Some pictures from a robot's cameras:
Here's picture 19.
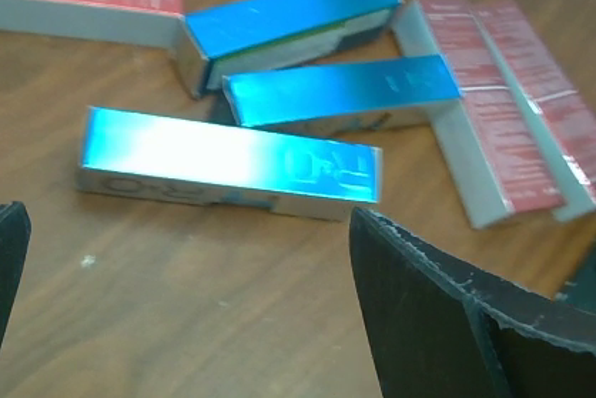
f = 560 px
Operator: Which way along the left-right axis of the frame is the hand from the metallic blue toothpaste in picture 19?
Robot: right
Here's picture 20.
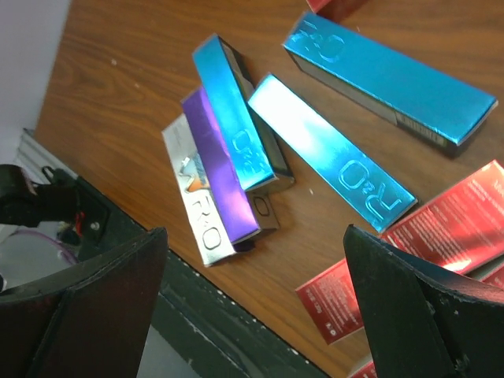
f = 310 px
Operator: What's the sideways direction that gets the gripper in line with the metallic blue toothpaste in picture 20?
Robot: right
